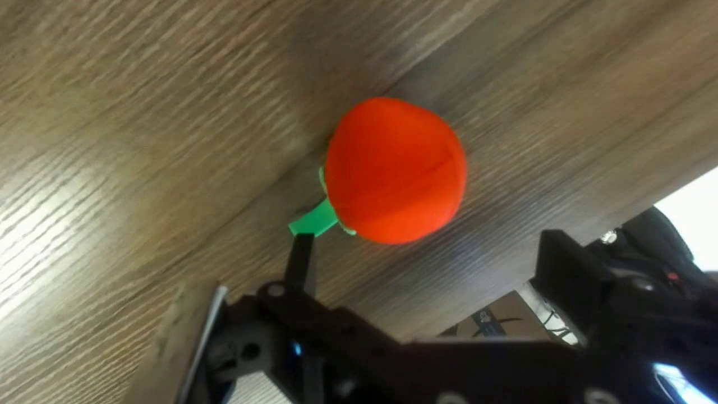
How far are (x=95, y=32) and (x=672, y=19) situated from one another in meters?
0.220

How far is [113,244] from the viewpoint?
0.569ft

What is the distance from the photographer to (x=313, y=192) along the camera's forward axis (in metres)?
0.183

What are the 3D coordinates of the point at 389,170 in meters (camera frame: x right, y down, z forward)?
(0.010, -0.011, 0.142)

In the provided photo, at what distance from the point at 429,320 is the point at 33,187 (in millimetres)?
210

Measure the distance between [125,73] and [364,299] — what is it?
159mm

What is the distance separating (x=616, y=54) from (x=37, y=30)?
0.215 metres

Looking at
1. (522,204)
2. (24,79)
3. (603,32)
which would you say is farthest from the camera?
(522,204)

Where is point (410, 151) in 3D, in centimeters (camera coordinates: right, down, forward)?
(1.7, -1.8, 14.3)

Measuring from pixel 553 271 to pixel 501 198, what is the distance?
0.243ft

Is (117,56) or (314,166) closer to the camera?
(117,56)

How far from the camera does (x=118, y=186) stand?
0.159m

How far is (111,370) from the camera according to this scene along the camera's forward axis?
216 mm

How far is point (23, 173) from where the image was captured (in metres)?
0.147

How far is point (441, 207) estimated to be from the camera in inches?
5.84

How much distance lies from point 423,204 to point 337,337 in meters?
0.068

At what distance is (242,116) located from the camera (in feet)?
0.506

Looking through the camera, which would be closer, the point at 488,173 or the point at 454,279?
the point at 488,173

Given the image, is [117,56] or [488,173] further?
[488,173]

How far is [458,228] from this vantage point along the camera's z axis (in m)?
0.217

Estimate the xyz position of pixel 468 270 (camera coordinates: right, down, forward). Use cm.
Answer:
(6.3, 3.9, 23.8)

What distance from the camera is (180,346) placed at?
9.0 cm

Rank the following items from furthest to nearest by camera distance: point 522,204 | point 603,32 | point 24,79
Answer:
point 522,204 > point 603,32 > point 24,79
